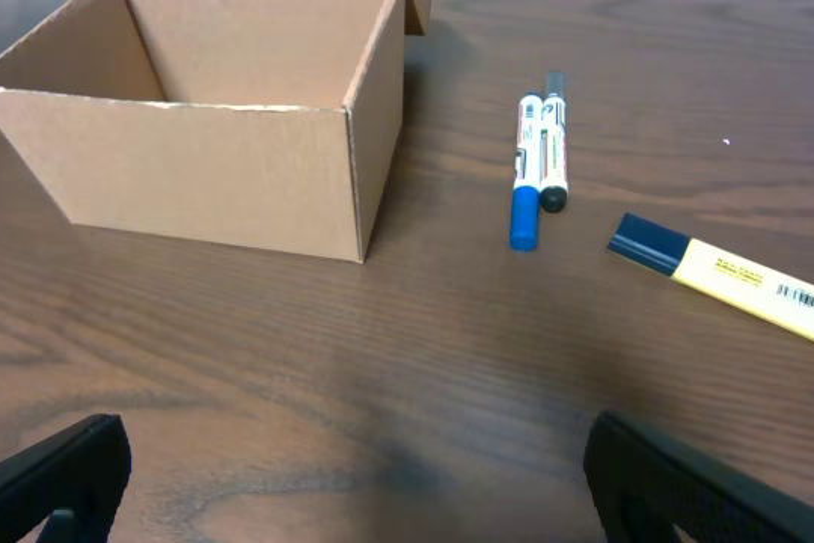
If the highlighter at (780, 299) and the blue-capped marker at (525, 210) swapped places, would the highlighter at (780, 299) end up farther right in the picture?
No
If the blue-capped marker at (525, 210) stays put and the highlighter at (780, 299) is nudged so they separate, which way is the highlighter at (780, 299) nudged, right or left, as the camera sees it?
Right
